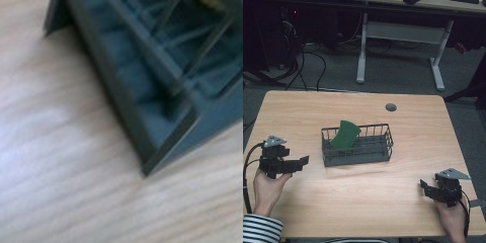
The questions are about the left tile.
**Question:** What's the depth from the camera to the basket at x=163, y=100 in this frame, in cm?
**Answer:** 21.5 centimeters

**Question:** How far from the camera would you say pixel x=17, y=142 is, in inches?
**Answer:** 8.1 inches

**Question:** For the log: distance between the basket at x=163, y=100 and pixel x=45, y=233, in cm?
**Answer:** 7.9 centimeters

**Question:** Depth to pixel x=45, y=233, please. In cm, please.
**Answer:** 19.1 centimeters

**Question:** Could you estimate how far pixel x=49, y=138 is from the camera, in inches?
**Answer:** 8.4 inches

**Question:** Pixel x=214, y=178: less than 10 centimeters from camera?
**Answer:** no

